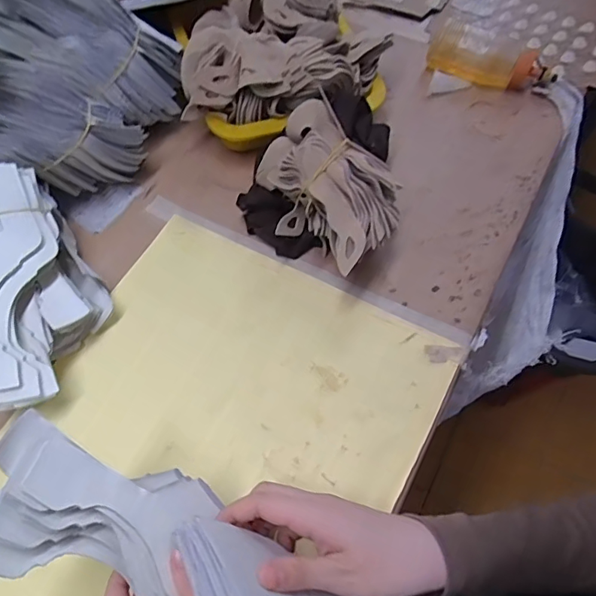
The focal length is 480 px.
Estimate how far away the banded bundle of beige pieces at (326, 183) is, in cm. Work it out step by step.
Opposite edges: (276, 137), (377, 248)
True size ~ 13.6 cm
Size in the image = sqrt((377 - 276)**2 + (248 - 137)**2) = 150 px
Depth = focal length * true size / size in the image = 480 * 13.6 / 150 = 43.5 cm
